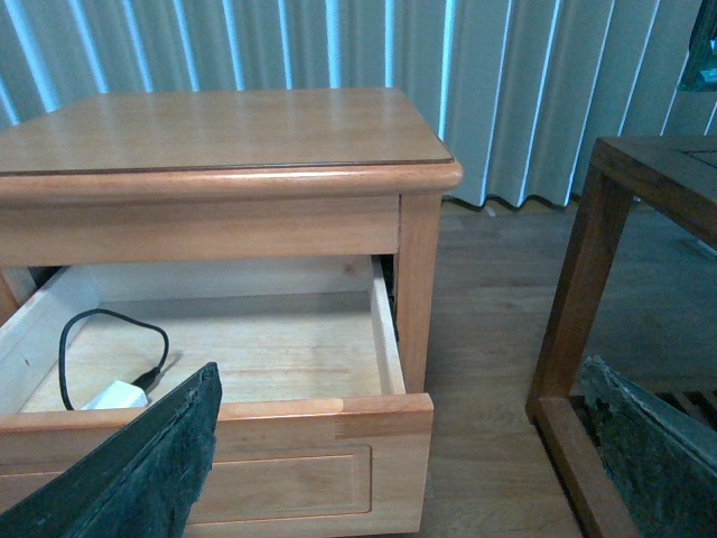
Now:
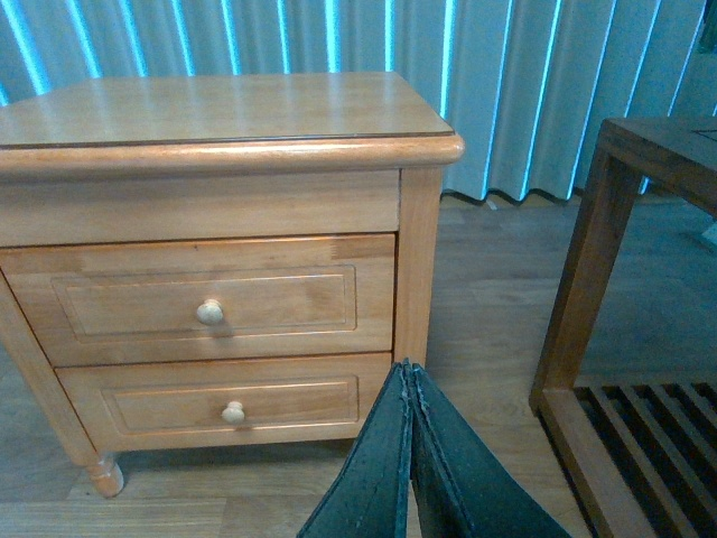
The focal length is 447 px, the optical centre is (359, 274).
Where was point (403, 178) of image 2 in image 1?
[403, 203]
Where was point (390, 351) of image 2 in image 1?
hidden
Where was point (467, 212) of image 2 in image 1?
[466, 218]
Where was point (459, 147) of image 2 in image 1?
[458, 174]
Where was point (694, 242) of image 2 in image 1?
[689, 250]
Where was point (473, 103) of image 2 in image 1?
[471, 110]
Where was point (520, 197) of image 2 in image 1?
[518, 204]
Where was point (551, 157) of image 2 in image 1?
[549, 163]
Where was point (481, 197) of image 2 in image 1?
[479, 204]
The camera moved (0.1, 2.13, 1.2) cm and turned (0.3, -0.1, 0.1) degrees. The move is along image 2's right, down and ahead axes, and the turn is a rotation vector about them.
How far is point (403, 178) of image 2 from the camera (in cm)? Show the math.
Match in image 1: (403, 203)
Lens distortion: small
With the camera's turn undone = (403, 203) rotated by (-0.3, 0.1, -0.1) degrees = (404, 205)
Parallax in y = 205 - 178 = 27 px
Pixels from centre = 205 - 274 = -69 px
Depth = (focal length * move down - pixels from centre * move ahead) / parallax = (447 * 2.13 - (-69) * 1.2) / 27 = (952.11 - (-82.8)) / 27 = 1034.91 / 27 = 38.3 cm
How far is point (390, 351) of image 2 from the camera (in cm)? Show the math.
Match in image 1: hidden, so can't triangulate
Estimated depth ~ 50.2 cm
